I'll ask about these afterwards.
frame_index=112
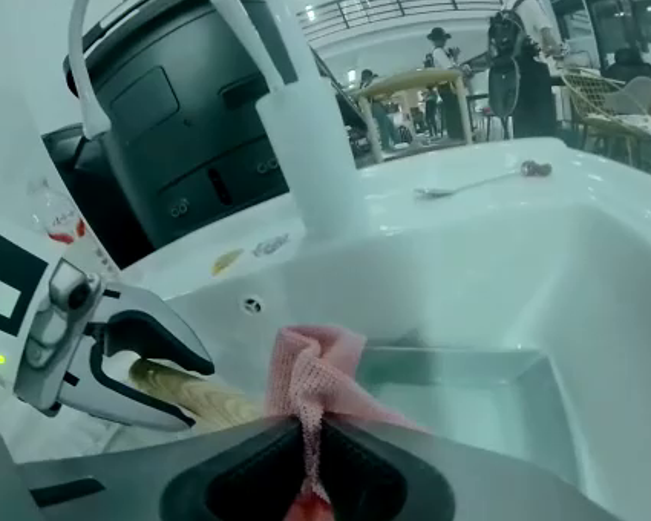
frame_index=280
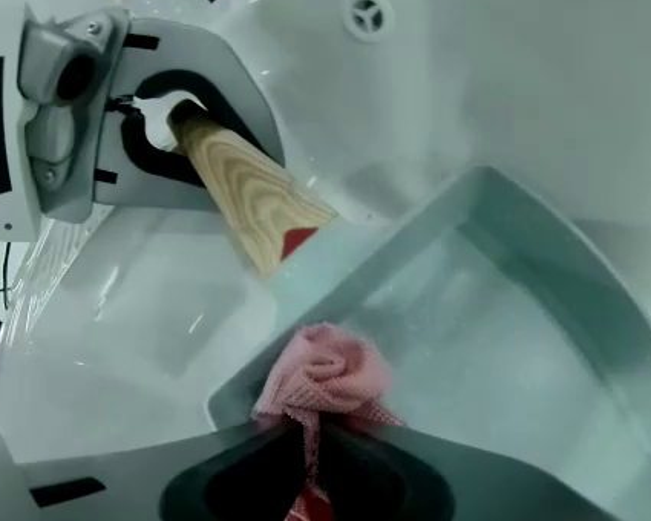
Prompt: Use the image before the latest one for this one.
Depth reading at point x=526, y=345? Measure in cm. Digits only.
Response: 16.4

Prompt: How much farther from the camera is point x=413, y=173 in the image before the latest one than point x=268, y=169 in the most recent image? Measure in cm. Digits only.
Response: 11.7

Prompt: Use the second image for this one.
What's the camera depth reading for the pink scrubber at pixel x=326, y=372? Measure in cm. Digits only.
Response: 9.6

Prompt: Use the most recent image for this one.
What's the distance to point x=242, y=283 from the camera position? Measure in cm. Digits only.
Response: 18.0

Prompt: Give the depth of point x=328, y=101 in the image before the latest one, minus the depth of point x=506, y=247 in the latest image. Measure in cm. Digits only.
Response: 4.7

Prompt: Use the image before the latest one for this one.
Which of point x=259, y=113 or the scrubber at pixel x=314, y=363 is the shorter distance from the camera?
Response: scrubber at pixel x=314, y=363

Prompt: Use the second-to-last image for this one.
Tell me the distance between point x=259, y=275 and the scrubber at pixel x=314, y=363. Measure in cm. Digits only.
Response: 11.1

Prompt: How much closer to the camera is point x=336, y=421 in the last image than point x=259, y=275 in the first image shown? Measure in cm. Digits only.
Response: 10.5

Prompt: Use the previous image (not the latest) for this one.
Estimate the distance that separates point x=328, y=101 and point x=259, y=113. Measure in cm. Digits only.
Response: 5.1

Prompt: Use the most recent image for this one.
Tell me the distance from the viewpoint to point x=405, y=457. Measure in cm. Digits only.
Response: 5.3

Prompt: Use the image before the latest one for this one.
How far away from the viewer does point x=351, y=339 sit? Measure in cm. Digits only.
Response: 11.1

